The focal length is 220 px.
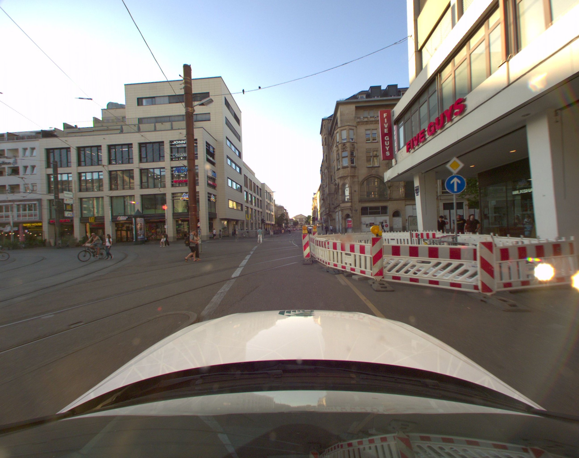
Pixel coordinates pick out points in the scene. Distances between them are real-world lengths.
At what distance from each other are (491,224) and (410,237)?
172 inches

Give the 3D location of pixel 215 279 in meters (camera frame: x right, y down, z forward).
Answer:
(-2.42, 1.57, 6.69)

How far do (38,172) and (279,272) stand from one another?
54.8 metres

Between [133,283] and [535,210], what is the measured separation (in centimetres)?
1148

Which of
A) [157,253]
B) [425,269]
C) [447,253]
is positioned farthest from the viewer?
[157,253]

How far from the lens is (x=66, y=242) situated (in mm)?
34147

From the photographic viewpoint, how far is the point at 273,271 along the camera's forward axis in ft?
24.5

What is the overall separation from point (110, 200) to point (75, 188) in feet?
20.2

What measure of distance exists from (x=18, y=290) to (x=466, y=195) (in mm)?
37657

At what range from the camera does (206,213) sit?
118ft

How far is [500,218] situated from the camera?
1240cm

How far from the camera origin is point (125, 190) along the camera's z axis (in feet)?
120

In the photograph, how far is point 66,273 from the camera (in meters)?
8.88

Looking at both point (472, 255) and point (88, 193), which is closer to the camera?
point (472, 255)

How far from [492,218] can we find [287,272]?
12.3 m

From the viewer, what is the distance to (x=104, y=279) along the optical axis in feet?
24.2

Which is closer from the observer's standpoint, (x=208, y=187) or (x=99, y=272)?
(x=99, y=272)

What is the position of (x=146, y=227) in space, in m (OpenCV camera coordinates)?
(-28.21, 0.02, 41.67)

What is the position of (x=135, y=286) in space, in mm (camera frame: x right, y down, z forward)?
(-4544, 1666, 6248)

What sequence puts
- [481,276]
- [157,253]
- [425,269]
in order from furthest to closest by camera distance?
[157,253] → [425,269] → [481,276]

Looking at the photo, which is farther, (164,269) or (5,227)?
(5,227)

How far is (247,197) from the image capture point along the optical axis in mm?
63990

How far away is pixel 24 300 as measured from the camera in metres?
5.27
